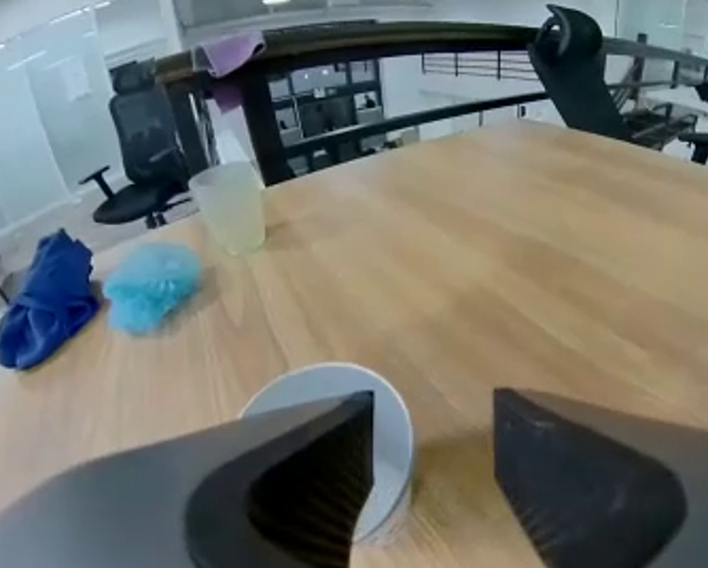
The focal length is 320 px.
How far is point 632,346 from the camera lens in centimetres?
19.0

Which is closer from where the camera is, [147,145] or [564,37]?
[564,37]

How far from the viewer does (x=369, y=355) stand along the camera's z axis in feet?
0.840

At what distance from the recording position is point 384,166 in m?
0.571

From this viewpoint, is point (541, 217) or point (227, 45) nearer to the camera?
point (541, 217)

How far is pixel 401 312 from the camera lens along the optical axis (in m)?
0.283

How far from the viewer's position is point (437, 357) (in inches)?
9.39

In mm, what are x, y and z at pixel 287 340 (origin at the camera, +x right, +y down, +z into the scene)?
(-59, 49, 288)

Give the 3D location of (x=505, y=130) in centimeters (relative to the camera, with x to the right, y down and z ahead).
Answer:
(36.4, -37.9, 66.7)

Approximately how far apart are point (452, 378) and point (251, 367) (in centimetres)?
16.2

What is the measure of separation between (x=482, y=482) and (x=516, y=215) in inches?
12.52

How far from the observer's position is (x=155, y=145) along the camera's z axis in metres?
1.822

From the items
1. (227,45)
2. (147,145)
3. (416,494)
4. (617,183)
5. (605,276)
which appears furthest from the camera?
(147,145)

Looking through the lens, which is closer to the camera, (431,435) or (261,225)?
(431,435)

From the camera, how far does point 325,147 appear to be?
741 mm

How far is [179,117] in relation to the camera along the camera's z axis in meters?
0.559

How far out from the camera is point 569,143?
0.544 metres

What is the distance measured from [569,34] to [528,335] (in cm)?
86.3

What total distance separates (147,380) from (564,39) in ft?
3.490

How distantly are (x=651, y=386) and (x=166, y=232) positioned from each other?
0.646m

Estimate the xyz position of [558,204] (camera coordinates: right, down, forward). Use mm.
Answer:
(276, -105, 367)

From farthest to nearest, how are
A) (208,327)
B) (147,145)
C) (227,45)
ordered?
(147,145) > (227,45) > (208,327)

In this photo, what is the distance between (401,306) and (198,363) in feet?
0.619
